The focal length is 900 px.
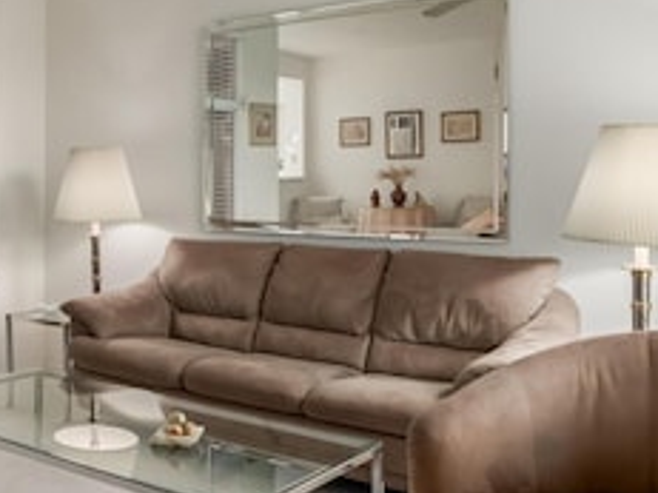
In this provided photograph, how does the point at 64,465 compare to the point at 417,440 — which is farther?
the point at 64,465

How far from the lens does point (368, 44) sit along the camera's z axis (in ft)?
13.3

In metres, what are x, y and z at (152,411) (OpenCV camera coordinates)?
(-0.60, 0.55, 3.01)

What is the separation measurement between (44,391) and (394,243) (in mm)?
1669

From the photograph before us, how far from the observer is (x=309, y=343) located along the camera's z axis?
12.6 feet

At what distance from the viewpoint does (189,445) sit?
264cm

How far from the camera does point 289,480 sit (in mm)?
2419

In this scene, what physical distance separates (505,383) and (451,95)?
1.92 metres

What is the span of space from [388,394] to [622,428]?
1000mm

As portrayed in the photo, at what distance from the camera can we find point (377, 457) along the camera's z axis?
2.77m

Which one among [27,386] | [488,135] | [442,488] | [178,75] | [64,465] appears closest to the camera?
[442,488]

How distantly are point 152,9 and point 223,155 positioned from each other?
0.91m

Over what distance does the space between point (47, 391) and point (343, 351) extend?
1.22m

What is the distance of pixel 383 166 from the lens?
405 centimetres

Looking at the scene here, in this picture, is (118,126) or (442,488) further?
(118,126)

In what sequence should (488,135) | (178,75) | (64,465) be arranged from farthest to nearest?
(178,75) > (488,135) > (64,465)

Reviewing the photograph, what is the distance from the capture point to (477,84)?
12.6ft

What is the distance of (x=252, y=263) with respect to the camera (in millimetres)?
4120

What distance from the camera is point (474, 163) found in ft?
12.7

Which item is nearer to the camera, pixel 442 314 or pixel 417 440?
pixel 417 440

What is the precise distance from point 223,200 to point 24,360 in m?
1.56

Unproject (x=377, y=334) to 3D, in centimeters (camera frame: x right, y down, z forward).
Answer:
(16, 34, 377)

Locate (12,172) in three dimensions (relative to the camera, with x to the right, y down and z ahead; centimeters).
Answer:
(-181, -42, 489)
